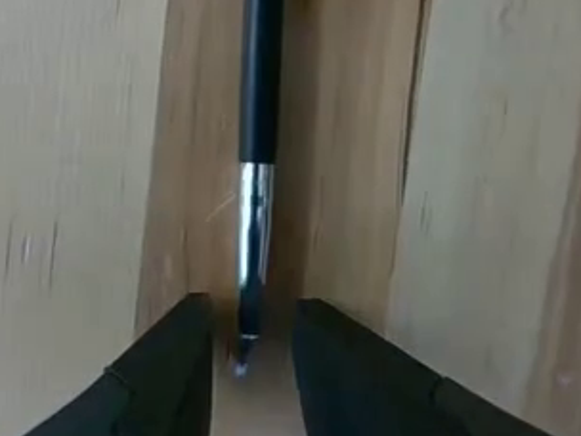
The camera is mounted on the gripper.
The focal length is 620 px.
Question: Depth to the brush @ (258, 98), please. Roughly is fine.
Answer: 10 centimetres

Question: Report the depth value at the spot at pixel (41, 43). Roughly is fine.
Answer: 10 centimetres

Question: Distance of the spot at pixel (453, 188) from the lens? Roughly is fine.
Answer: 11 centimetres

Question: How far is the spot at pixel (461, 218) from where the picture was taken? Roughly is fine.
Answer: 11 centimetres

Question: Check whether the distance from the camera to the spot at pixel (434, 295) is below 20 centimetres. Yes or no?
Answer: Yes

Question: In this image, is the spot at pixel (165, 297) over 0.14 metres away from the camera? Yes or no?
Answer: No

